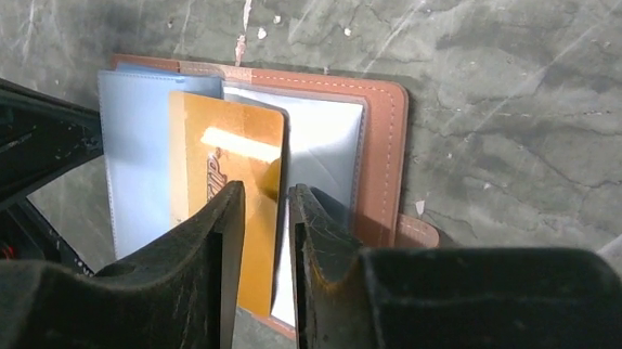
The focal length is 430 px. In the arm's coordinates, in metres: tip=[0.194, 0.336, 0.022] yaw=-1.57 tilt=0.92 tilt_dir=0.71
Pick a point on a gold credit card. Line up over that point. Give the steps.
Gold credit card: pixel (223, 142)
Where the gripper would land: (281, 185)
Gap right in the image ≈ -0.026 m
Gap up in the image ≈ 0.012 m
Image right, in the arm's axes = (cos(yaw), sin(yaw)) = (cos(-1.57), sin(-1.57)) = (0.001, -1.000)
Image up, in the arm's axes = (-sin(yaw), cos(yaw)) = (1.000, 0.001)
Move = gap right × image right + gap up × image up = -0.026 × (0.001, -1.000) + 0.012 × (1.000, 0.001) = (0.012, 0.026) m
Goal = tip + move = (0.194, 0.336) + (0.012, 0.026) = (0.206, 0.362) m
Distance to move = √(0.012² + 0.026²) = 0.029 m
Already lined up (within 0.02 m)? 0.029 ≥ 0.02, so no
